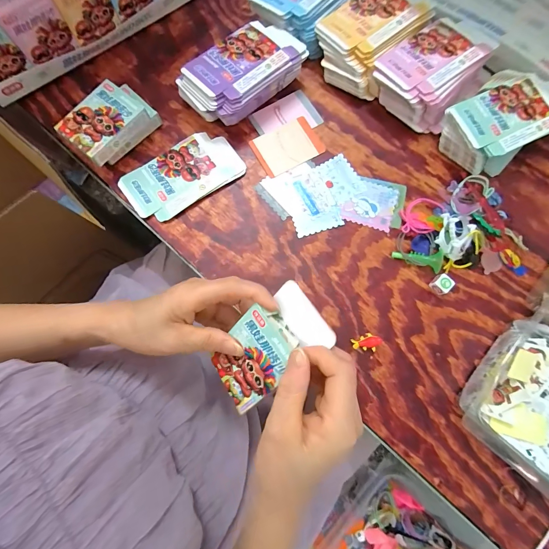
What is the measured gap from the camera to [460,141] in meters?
0.39

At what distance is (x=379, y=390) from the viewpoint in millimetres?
357

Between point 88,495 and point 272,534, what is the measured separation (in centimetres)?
13.7

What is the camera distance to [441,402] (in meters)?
0.35

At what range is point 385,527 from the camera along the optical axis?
57.3 centimetres

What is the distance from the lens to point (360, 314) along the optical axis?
374mm

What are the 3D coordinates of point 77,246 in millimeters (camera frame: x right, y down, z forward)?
(-360, -51, 553)

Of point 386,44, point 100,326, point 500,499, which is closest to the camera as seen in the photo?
point 100,326

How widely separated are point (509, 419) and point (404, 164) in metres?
0.33

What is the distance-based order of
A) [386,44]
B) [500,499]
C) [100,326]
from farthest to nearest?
1. [386,44]
2. [500,499]
3. [100,326]

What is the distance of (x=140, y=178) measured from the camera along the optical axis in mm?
400

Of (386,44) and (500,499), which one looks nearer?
(500,499)

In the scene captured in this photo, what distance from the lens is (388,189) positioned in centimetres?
40.7

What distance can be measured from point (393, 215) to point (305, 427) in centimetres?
29.2

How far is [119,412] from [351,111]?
1.490ft

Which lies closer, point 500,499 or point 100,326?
point 100,326

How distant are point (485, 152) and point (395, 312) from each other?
0.754 feet

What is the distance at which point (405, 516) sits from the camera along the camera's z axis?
0.57 meters

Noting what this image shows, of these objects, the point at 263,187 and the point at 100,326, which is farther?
the point at 263,187

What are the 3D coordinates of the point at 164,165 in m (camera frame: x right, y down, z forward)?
(-0.147, -0.146, 0.404)

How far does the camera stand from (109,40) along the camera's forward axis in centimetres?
43.0

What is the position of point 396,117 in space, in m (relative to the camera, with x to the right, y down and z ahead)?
(0.173, -0.223, 0.431)

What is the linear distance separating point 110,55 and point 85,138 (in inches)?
7.16
